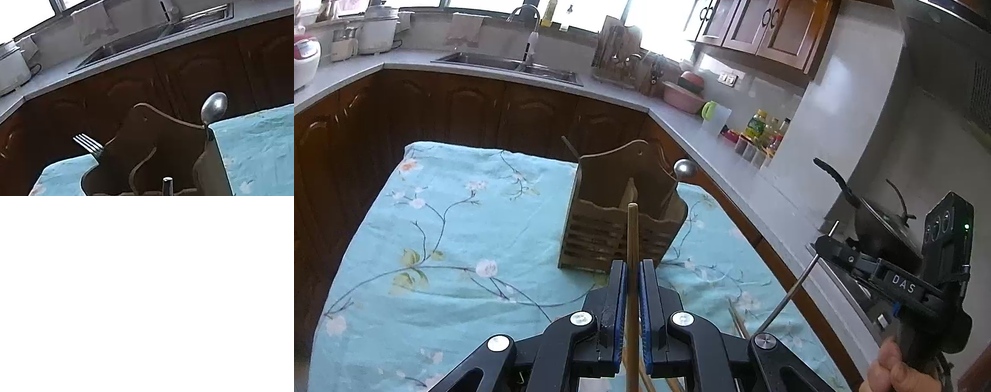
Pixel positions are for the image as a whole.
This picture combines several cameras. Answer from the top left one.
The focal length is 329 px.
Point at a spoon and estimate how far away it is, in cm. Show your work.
Pixel: (214, 108)
Opposite edges: (205, 125), (222, 92)
Size in pixels = √((222 - 205)² + (125 - 92)²) = 37 px
True size ≈ 4.0 cm
Depth = focal length × true size / size in pixels = 329 × 4.0 / 37 = 35.6 cm
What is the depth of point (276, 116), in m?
0.568
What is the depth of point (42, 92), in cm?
151.0
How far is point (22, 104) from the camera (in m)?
1.535
